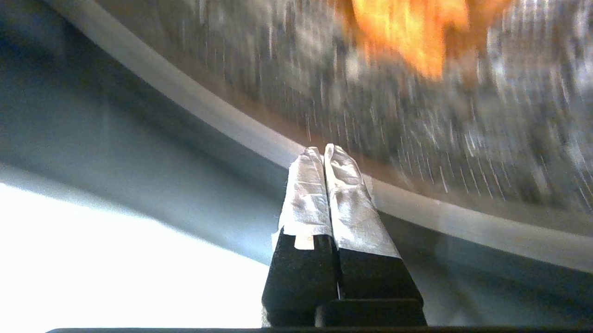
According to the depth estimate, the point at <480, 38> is 36.8 cm from the camera.
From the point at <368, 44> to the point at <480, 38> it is 13.9 cm.
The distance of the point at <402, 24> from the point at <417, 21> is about 1.7 cm.
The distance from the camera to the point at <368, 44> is 37.2 cm.
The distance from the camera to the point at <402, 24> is 35.4 cm.
